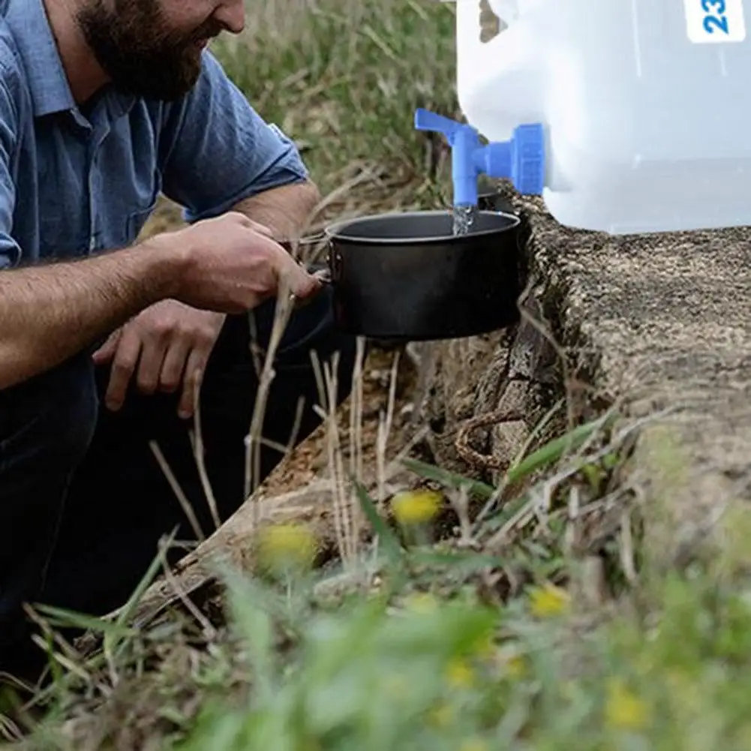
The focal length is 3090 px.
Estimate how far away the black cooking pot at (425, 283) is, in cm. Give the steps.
Edges: (330, 276), (521, 276)
Physical size ≈ 15.8 cm
Apparent size = 521 - 330 = 191 px
Depth = focal length · physical size / apparent size = 3090 · 15.8 / 191 = 255.6 cm
